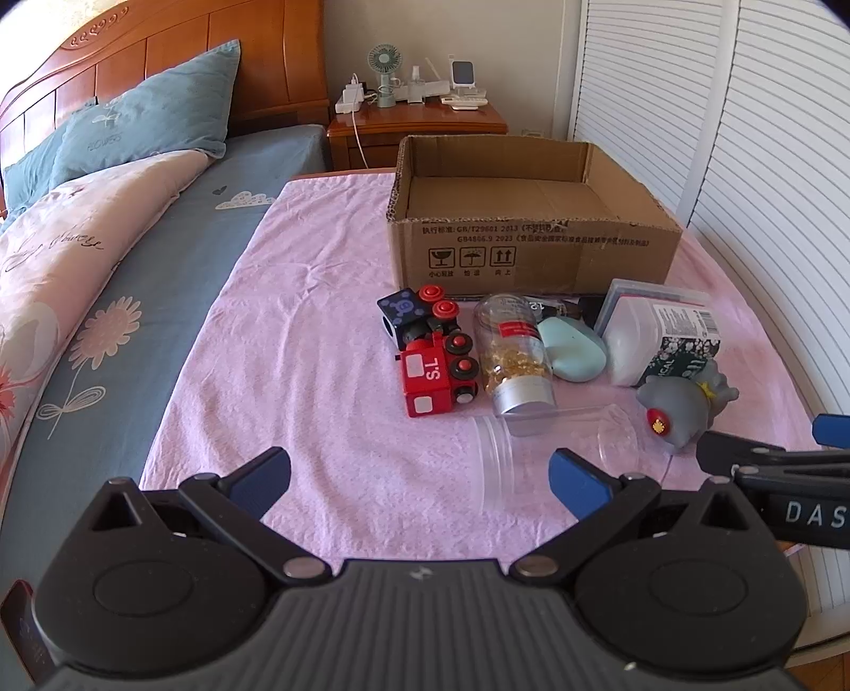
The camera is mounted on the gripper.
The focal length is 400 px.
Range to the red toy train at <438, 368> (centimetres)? The depth is 25.2 centimetres.
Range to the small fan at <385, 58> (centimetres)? The depth is 92.3 centimetres.
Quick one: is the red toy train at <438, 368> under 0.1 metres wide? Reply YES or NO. YES
